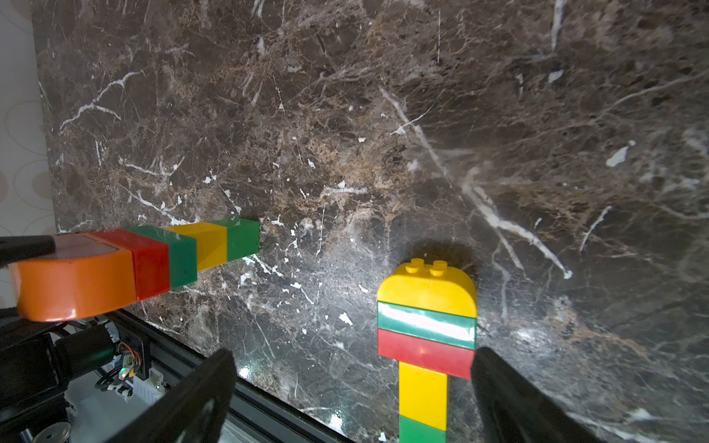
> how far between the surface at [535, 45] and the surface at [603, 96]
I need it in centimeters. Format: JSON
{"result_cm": 4.6}
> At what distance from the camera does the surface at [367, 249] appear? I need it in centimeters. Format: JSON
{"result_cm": 21.0}
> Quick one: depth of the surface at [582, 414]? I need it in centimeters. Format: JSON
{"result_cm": 15.7}
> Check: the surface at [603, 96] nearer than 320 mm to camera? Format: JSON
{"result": true}
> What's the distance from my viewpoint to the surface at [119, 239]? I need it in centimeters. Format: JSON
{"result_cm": 16.5}
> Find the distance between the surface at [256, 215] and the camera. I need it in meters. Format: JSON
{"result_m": 0.262}
